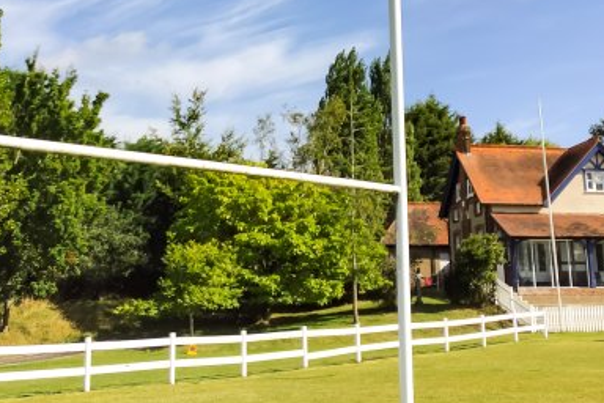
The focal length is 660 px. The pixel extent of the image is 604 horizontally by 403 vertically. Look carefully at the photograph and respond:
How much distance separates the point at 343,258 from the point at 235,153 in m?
17.2

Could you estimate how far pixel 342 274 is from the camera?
36.3 m

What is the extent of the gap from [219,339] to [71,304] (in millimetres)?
31487

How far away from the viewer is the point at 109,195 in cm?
5206

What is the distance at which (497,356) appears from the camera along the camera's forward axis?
18656 millimetres

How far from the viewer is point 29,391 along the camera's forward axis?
14466mm

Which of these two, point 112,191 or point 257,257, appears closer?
point 257,257

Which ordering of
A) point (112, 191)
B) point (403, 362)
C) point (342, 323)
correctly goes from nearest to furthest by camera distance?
point (403, 362), point (342, 323), point (112, 191)

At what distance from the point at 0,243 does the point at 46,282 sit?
11.4 ft

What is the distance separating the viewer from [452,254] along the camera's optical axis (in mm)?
47342

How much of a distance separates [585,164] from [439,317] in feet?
50.8

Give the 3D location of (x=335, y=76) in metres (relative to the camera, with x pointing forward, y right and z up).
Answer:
(64.68, 3.29, 12.04)

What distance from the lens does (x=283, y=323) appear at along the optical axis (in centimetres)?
3965

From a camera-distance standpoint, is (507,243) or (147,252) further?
(147,252)

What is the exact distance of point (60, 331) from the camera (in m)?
39.8

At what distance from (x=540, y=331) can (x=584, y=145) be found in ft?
60.4

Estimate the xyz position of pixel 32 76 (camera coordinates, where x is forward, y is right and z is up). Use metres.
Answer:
(40.23, -16.03, 7.41)

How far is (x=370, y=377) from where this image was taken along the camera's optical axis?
1458cm

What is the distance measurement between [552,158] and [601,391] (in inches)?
1472

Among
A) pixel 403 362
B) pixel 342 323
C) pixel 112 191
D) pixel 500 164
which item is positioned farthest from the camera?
pixel 112 191

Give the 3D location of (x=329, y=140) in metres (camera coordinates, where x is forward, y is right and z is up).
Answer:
(40.96, 1.70, 3.70)

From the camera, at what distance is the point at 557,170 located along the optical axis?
141 feet
